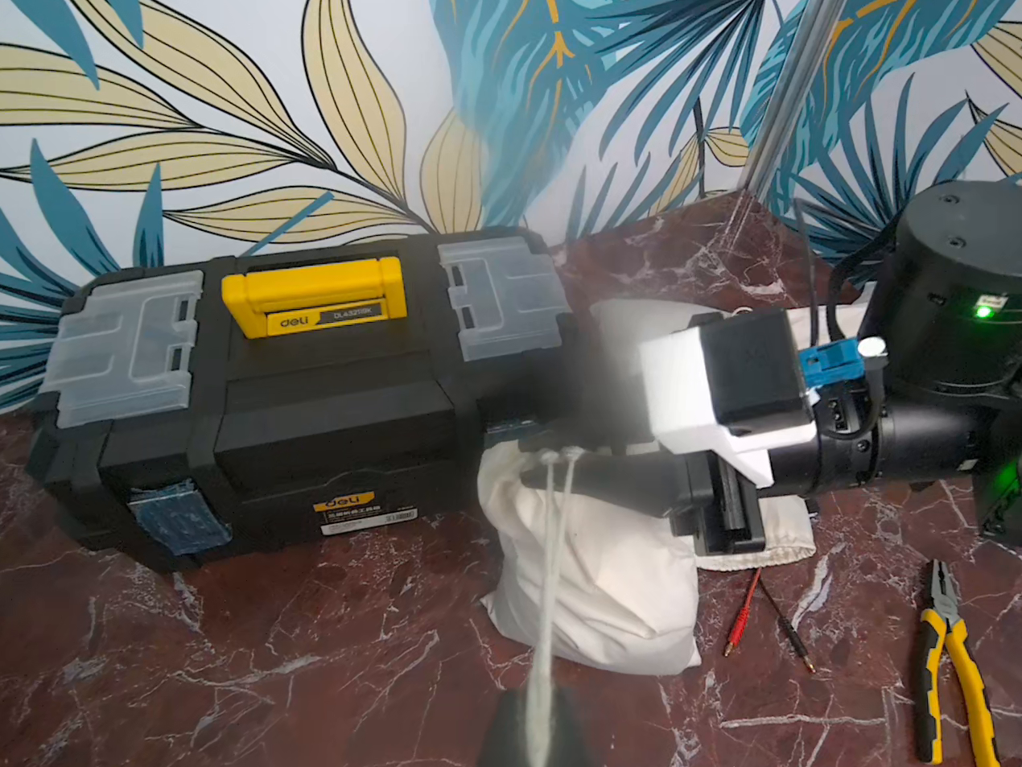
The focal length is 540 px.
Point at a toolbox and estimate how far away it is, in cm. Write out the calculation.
Position in the image: (283, 398)
Endpoints: (34, 435), (567, 366)
Apparent size = √((567 - 34)² + (435 - 366)²) = 537 px
Actual size ≈ 36.9 cm
Depth = focal length · actual size / apparent size = 540 · 36.9 / 537 = 37.1 cm
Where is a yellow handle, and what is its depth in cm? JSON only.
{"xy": [980, 720], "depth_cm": 45.5}
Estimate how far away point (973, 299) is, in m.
0.186
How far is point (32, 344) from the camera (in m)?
0.534
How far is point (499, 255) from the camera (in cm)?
48.5
